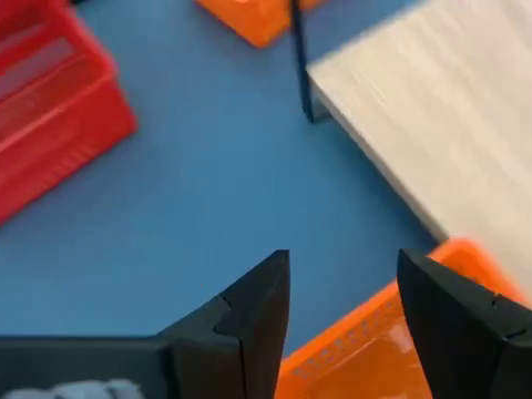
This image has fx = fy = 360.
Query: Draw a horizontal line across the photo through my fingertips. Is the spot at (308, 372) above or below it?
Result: The spot at (308, 372) appears below the fingertips in the photo.
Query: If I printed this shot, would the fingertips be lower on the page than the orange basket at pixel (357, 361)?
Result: No.
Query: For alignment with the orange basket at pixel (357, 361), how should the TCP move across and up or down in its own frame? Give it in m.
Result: The gripper should go 0.014m right and 0.083m down.
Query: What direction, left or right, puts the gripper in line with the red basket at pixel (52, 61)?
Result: Hmm, left.
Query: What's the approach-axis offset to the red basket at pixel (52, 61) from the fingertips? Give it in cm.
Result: 17.9cm from the fingertips.
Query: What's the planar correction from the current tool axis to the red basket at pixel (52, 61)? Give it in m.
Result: You'd move 0.196m left and 0.060m up.
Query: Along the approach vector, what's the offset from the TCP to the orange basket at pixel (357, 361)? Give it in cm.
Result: 4.3cm more.
